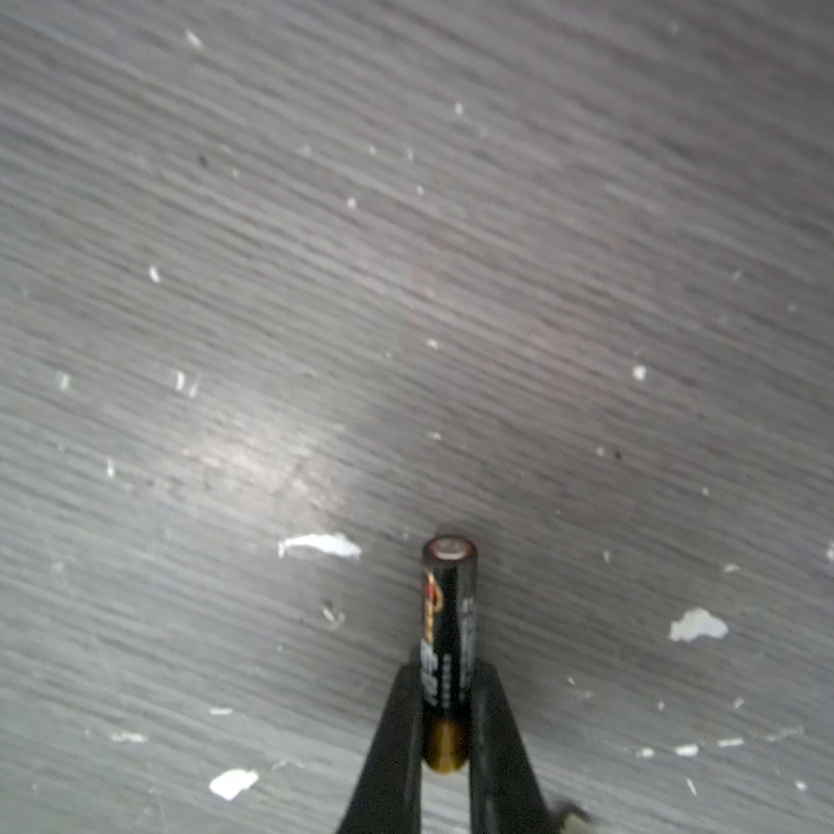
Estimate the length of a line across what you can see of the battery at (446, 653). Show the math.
Actual size ~ 1.0 cm
Edges: (419, 653), (474, 654)
Apparent size = sqrt((474 - 419)**2 + (654 - 653)**2) = 55 px
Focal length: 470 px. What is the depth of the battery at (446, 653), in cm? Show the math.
Depth = focal length * actual size / apparent size = 470 * 1.0 / 55 = 8.5 cm
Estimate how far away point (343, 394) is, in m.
0.083
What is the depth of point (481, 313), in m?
0.079
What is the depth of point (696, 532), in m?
0.087
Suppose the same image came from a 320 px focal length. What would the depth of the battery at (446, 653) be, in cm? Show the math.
Depth = focal length * actual size / apparent size = 320 * 1.0 / 55 = 5.8 cm
